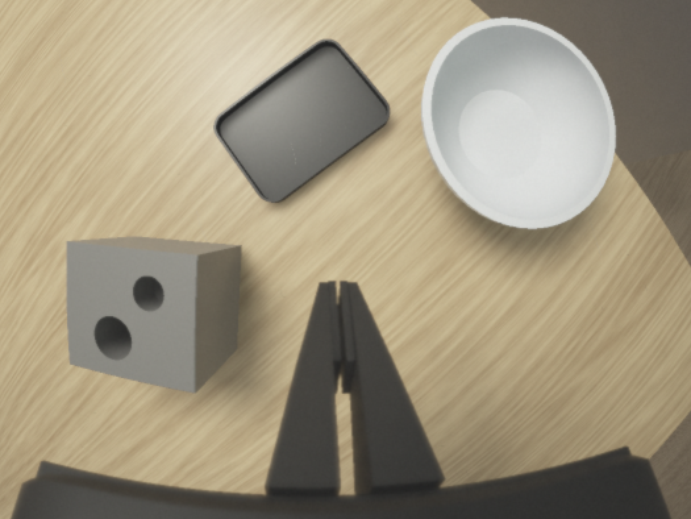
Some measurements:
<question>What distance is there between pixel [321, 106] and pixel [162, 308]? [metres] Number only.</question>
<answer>0.159</answer>
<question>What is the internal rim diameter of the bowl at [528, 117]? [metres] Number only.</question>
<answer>0.112</answer>
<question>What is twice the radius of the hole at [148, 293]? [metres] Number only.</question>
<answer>0.018</answer>
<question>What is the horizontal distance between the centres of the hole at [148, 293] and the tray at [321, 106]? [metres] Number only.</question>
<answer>0.122</answer>
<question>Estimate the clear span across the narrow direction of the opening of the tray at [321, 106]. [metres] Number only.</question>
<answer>0.066</answer>
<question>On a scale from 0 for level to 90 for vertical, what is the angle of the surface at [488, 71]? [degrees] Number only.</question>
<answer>44</answer>
